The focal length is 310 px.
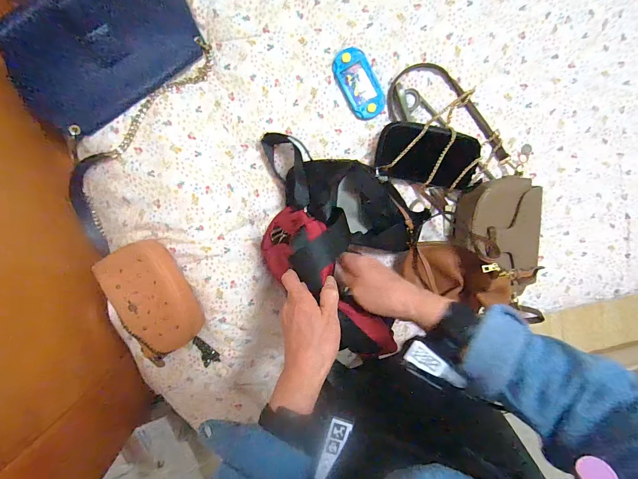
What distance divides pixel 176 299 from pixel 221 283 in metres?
0.08

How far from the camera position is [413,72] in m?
0.59

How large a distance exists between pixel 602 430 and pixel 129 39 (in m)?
0.75

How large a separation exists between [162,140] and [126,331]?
35.1 centimetres

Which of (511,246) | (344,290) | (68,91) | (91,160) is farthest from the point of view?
(511,246)

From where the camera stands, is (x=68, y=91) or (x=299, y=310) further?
(x=68, y=91)

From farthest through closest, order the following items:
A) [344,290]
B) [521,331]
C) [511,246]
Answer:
[511,246]
[344,290]
[521,331]

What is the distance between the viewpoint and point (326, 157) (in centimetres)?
60.6

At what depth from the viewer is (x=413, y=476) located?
26.7cm

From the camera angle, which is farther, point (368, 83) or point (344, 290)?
point (368, 83)

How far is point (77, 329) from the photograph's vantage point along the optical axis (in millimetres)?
531

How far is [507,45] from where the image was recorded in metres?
0.59

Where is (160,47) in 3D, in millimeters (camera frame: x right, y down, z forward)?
(-266, -322, 527)

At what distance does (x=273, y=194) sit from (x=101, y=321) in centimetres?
39.1

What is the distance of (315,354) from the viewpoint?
1.153ft

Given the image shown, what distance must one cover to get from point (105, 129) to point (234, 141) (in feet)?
0.68

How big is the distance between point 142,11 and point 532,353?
0.70 metres

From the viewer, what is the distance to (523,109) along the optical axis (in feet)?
2.02

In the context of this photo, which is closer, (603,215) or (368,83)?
(368,83)

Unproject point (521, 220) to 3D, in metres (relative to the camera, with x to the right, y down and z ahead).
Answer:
(0.395, -0.037, 0.612)

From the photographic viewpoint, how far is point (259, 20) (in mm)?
560

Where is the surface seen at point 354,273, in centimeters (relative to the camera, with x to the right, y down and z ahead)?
(4.5, 4.3, 39.9)

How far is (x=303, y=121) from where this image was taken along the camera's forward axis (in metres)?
0.60
